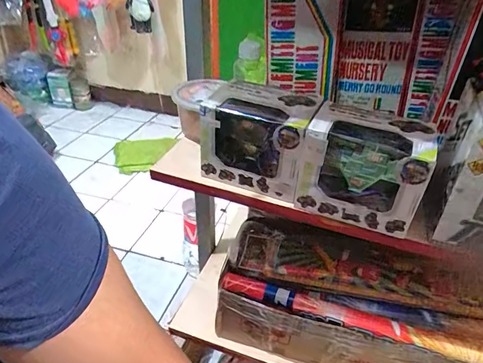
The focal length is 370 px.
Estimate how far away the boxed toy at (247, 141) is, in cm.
42.4
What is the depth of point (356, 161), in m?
0.347
